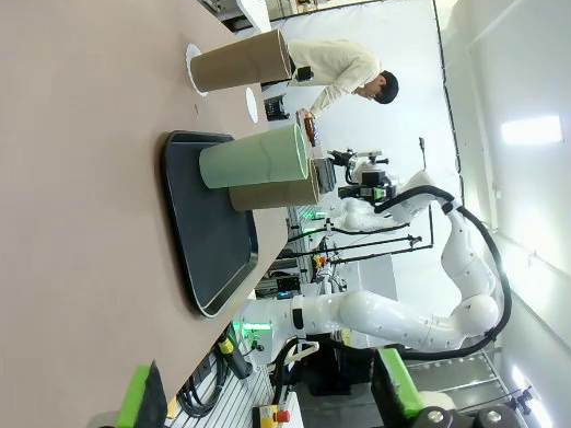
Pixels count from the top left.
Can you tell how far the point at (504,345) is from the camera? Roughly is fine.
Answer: 3.74 meters
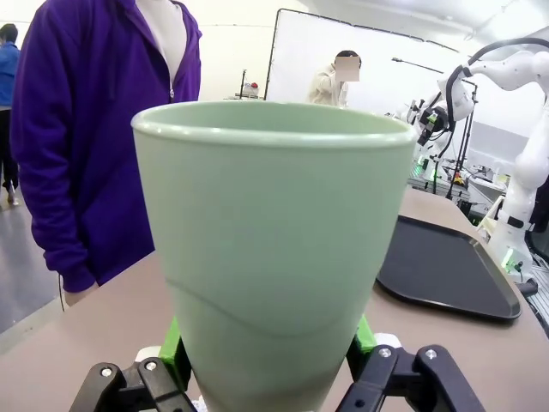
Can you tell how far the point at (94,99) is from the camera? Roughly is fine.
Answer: 0.47 meters
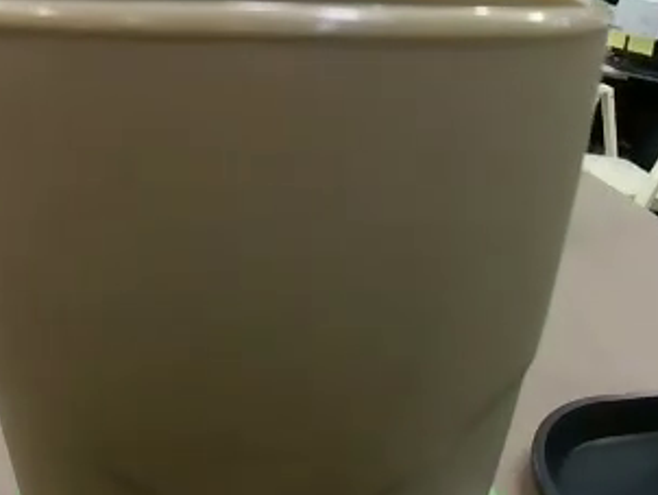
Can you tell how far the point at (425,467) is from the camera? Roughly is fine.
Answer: 0.08 meters
